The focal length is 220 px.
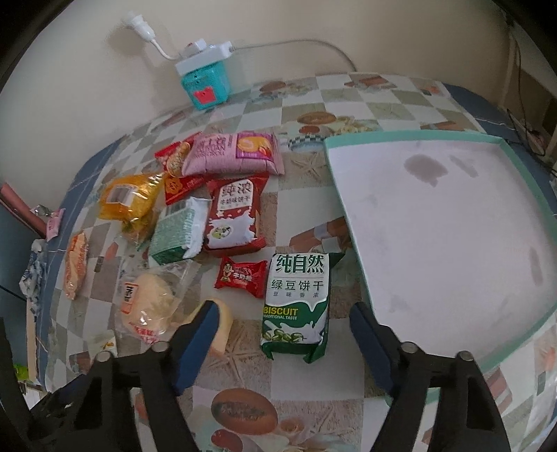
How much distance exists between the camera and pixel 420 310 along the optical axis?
0.12 metres

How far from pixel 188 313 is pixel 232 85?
456 mm

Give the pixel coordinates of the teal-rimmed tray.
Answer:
(517, 345)

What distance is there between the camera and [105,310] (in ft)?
0.59

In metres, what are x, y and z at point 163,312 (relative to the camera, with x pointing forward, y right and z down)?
(0.133, -0.085, 0.061)

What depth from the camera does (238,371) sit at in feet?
0.42

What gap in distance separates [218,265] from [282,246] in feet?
0.19

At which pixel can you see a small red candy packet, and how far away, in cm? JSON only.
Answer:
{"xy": [240, 275], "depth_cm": 15.7}

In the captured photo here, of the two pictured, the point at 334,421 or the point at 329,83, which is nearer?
the point at 334,421

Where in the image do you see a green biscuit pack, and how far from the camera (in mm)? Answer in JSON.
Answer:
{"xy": [296, 303], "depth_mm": 126}

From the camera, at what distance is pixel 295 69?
1.209ft

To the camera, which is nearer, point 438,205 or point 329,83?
point 438,205

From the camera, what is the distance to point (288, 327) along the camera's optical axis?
0.388 feet

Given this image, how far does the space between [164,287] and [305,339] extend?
11.2 centimetres

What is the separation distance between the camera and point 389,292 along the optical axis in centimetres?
13.6

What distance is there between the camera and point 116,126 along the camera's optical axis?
0.44 m

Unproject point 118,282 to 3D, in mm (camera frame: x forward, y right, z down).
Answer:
(197, -190, 62)

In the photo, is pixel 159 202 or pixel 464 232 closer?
pixel 464 232

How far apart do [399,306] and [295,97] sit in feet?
1.11

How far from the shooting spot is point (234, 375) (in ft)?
0.42
